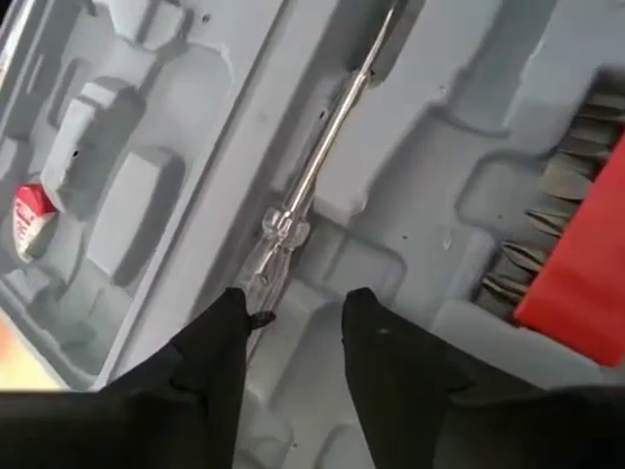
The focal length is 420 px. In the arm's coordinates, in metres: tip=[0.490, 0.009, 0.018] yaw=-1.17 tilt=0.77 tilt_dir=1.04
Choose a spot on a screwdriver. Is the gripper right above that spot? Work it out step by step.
Screwdriver: pixel (285, 227)
Where the gripper would land: (317, 314)
Gap right in the picture ~ -0.003 m
Gap up in the picture ~ 0.023 m
Picture right, in the arm's axes = (cos(yaw), sin(yaw)) = (cos(-1.17), sin(-1.17)) = (0.390, -0.921)
Picture up, in the arm's axes = (-sin(yaw), cos(yaw)) = (0.921, 0.390)
Move = gap right * picture right + gap up * picture up = -0.003 * (0.390, -0.921) + 0.023 * (0.921, 0.390) = (0.020, 0.012) m
Target = tip + move = (0.490, 0.009) + (0.020, 0.012) = (0.510, 0.021) m
Distance to move = sqrt(0.020**2 + 0.012**2) = 0.023 m
Lined up (within 0.02 m)? 0.023 >= 0.02, so no
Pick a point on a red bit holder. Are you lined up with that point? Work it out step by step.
Red bit holder: pixel (600, 287)
Where the gripper would land: (317, 314)
Gap right in the picture ~ 0.063 m
Gap up in the picture ~ 0.002 m
Picture right, in the arm's axes = (cos(yaw), sin(yaw)) = (cos(-1.17), sin(-1.17)) = (0.390, -0.921)
Picture up, in the arm's axes = (-sin(yaw), cos(yaw)) = (0.921, 0.390)
Move = gap right * picture right + gap up * picture up = 0.063 * (0.390, -0.921) + 0.002 * (0.921, 0.390) = (0.026, -0.057) m
Target = tip + move = (0.490, 0.009) + (0.026, -0.057) = (0.516, -0.048) m
Distance to move = sqrt(0.026**2 + (-0.057)**2) = 0.063 m
Lined up (within 0.02 m)? 0.063 >= 0.02, so no
